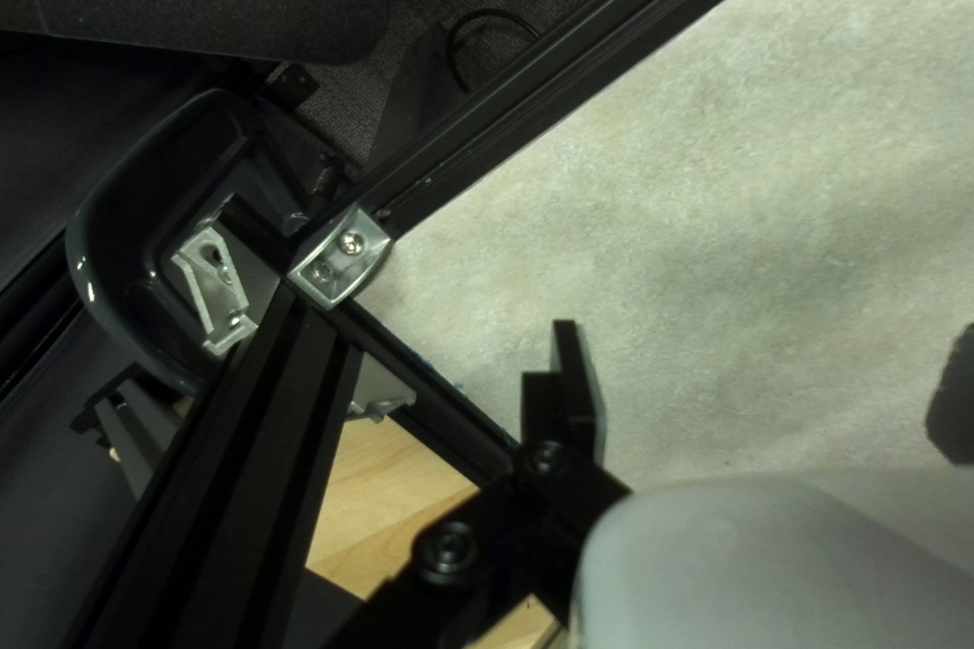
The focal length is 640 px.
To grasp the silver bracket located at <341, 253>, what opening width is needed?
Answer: 2.3 cm
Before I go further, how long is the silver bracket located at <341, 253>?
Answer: 3.4 cm
